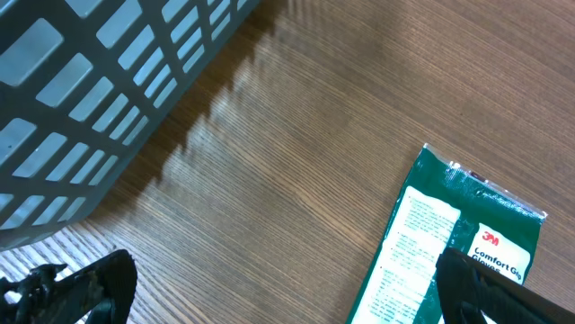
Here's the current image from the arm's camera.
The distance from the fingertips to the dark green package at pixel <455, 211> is 23 cm.
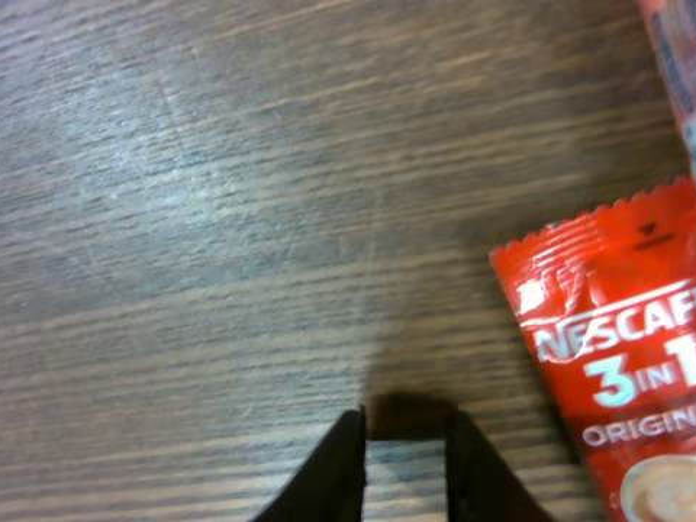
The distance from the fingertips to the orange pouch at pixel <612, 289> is 5 cm.
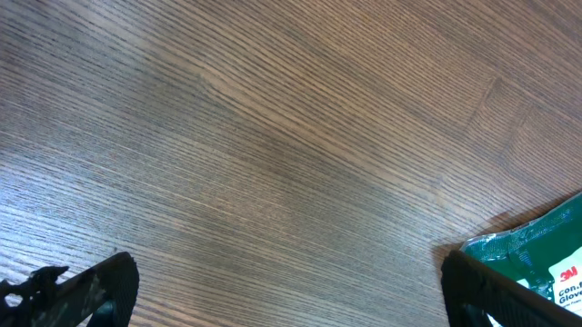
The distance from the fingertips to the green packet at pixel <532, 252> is 22 cm.
